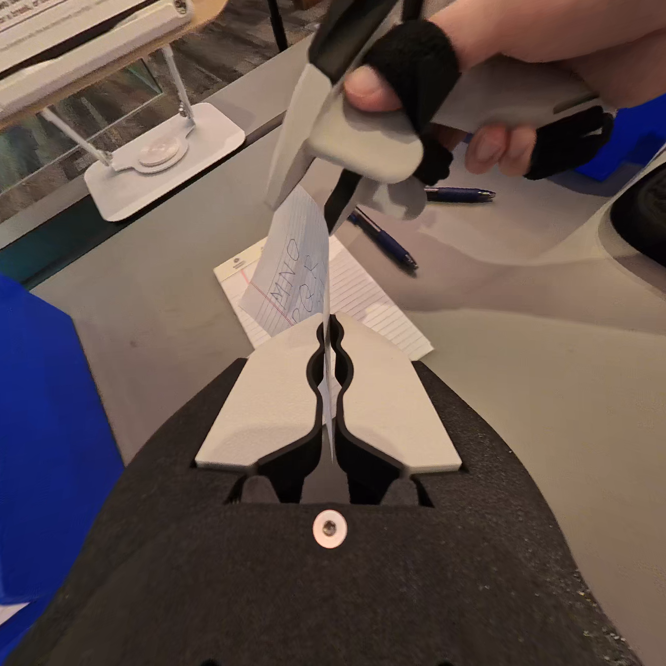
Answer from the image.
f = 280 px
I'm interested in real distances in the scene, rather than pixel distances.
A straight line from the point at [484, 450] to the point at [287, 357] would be 6.3 centimetres long.
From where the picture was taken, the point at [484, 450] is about 6.8 centimetres away.
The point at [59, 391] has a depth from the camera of 22.2 centimetres.
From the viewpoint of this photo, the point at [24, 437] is 16.9 centimetres away.
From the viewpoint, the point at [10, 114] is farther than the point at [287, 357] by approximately 15.6 centimetres.
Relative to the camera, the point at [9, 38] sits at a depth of 23.5 centimetres.
